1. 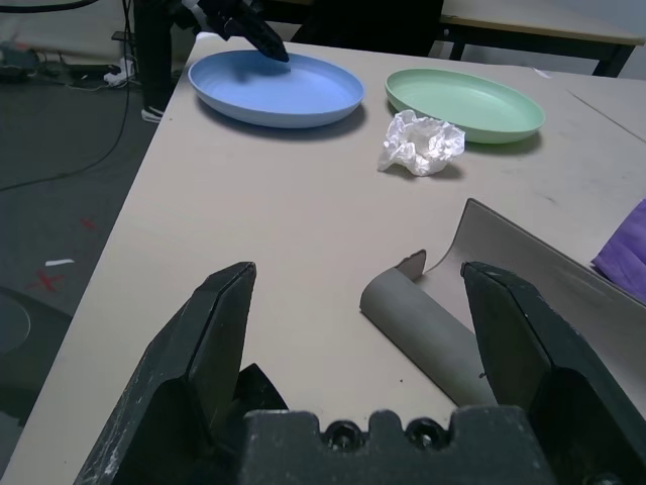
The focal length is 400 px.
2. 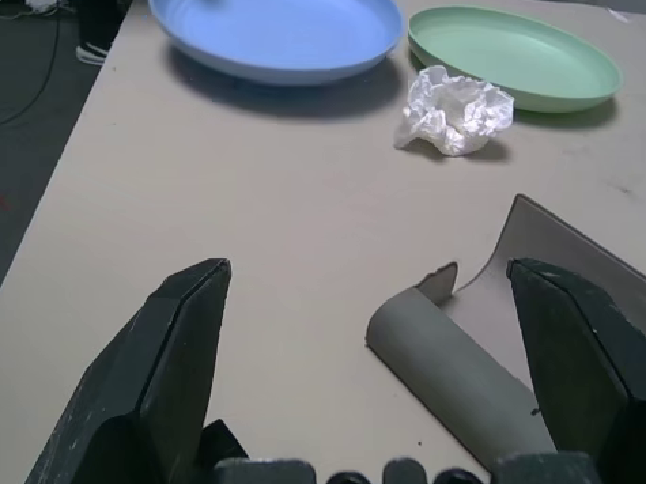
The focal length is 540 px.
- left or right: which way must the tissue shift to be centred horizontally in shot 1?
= left
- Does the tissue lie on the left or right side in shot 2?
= right
